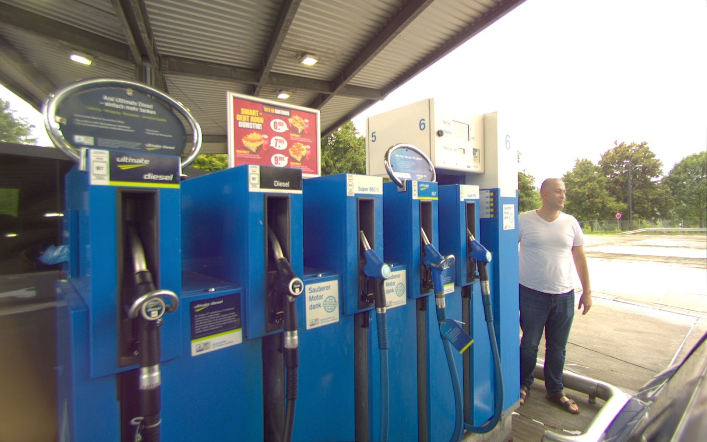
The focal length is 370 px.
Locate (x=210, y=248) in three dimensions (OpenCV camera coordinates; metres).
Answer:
(-0.90, 0.19, 2.37)

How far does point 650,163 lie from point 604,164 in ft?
15.9

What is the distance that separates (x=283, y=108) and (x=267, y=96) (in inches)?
7.2

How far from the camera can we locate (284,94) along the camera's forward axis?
1.53 metres

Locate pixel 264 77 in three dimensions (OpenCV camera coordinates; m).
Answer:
(-0.34, -0.54, 1.48)

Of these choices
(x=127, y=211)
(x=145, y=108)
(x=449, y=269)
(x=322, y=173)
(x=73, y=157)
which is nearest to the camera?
(x=145, y=108)

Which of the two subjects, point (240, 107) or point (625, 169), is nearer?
point (240, 107)

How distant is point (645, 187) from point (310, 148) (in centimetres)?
6233

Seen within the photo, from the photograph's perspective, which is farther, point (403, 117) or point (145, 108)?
point (403, 117)

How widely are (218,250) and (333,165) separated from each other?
116cm

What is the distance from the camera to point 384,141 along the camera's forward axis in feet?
7.08

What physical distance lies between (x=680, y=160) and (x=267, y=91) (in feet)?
223

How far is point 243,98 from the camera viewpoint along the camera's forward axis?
1497mm

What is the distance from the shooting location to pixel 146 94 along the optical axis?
100cm

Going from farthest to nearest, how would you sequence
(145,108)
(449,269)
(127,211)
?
(449,269) → (127,211) → (145,108)

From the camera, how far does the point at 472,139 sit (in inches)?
75.2

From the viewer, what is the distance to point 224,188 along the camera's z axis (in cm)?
2551

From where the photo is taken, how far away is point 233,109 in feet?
4.71

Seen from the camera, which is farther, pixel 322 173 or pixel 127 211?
pixel 322 173

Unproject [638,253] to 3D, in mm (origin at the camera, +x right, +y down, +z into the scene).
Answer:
(12550, 1553, 15843)

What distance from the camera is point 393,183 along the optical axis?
5.57 ft

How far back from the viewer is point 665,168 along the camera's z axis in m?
47.5

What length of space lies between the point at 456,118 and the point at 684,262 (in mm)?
15966
